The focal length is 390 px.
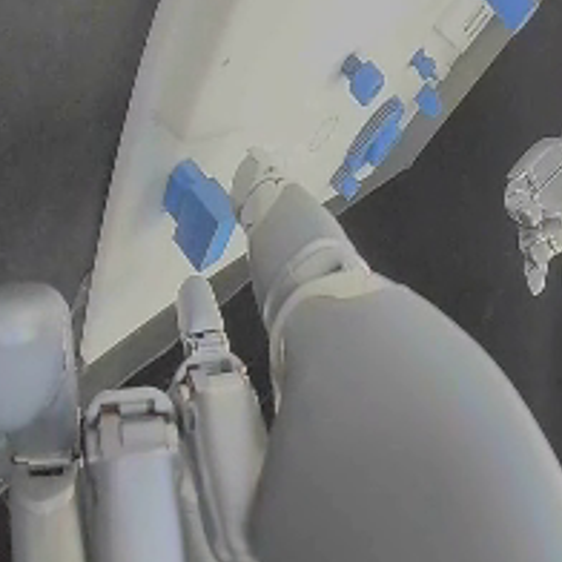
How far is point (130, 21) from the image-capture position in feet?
0.272

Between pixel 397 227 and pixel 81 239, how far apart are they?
103.7 centimetres

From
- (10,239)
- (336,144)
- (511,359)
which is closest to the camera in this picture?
(10,239)

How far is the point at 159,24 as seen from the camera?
0.088 metres

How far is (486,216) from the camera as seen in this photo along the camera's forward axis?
1008 mm

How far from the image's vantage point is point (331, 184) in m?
0.324

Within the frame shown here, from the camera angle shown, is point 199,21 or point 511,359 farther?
point 511,359

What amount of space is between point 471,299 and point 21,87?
1.148m

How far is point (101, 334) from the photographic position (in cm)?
17.1

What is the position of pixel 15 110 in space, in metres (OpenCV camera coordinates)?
(-0.058, -0.032, 0.072)

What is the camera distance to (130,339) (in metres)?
0.212

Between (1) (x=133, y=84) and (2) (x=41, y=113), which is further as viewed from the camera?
(1) (x=133, y=84)

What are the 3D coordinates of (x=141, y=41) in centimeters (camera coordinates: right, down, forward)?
(-3.6, -5.0, 9.1)

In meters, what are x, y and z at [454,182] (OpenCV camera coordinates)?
(0.475, -0.230, 0.998)

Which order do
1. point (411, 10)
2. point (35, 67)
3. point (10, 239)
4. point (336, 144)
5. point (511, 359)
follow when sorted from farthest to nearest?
point (511, 359), point (336, 144), point (411, 10), point (10, 239), point (35, 67)

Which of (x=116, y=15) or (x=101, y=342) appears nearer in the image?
(x=116, y=15)

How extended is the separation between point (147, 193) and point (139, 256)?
0.107 feet

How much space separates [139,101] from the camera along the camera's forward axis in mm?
100

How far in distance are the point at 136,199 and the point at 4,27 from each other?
0.070m

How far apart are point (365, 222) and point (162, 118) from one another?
1.033m

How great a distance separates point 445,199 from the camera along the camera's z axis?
103.3cm

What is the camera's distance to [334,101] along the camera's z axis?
177mm

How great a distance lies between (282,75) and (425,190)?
102.4 centimetres
